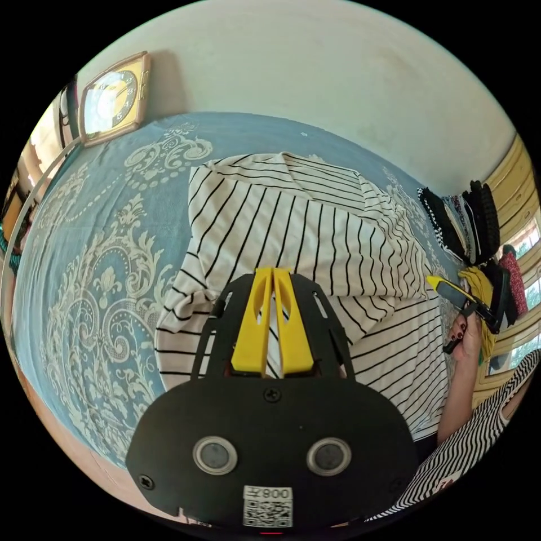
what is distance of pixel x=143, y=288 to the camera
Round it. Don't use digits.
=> Twenty-one centimetres
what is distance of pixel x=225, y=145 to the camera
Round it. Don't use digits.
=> Thirty-six centimetres
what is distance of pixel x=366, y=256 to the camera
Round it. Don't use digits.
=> Thirty centimetres
